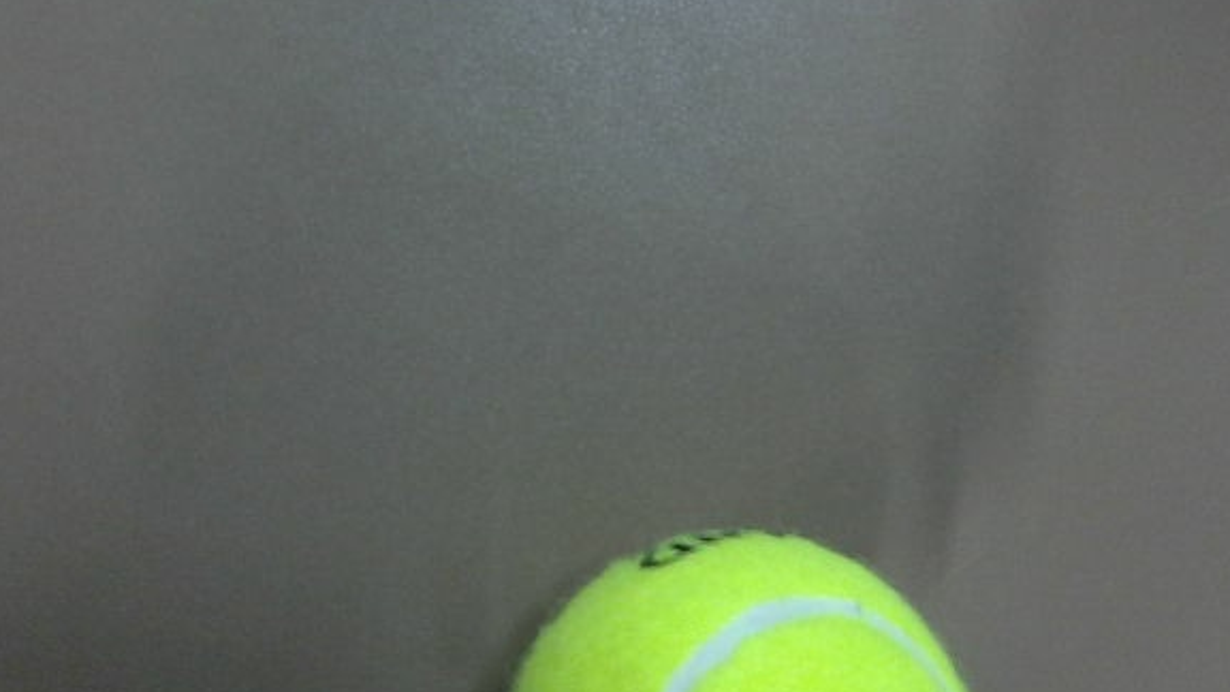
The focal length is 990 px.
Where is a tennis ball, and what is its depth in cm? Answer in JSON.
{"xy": [737, 633], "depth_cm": 12.8}
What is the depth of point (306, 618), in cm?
16.3
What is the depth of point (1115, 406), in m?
0.201
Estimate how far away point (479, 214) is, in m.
0.175
